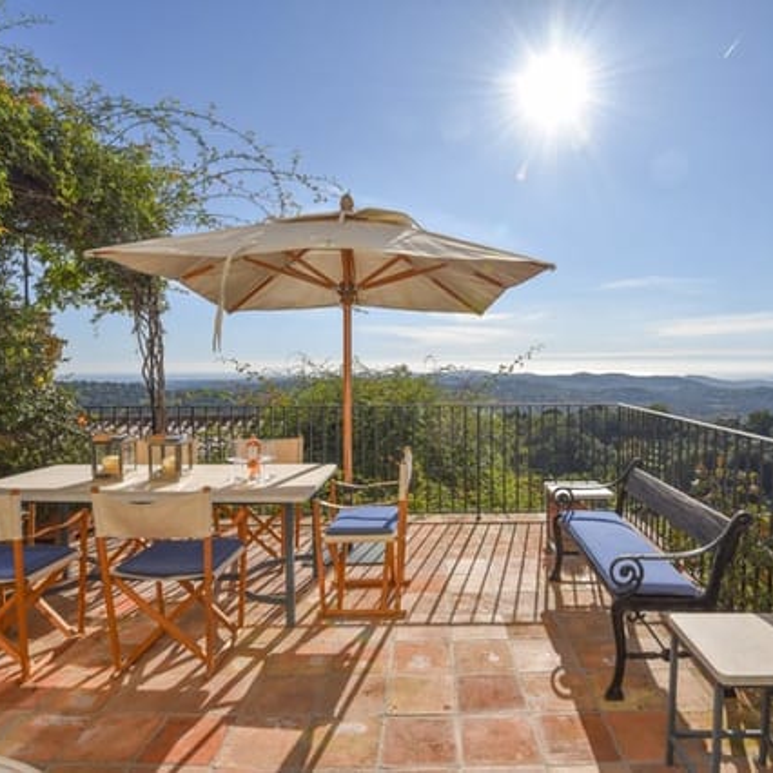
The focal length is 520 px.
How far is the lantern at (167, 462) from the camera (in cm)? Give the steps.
Opposite edges: (170, 435), (170, 482)
Actual size ≈ 30.0 cm
Size in the image = 482 − 435 = 47 px
Depth = focal length × actual size / size in the image = 520 × 30.0 / 47 = 331.9 cm
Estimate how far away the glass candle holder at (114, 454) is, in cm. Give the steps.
Opposite edges: (111, 434), (111, 482)
Actual size ≈ 30.1 cm
Size in the image = 482 − 434 = 48 px
Depth = focal length × actual size / size in the image = 520 × 30.1 / 48 = 326.1 cm
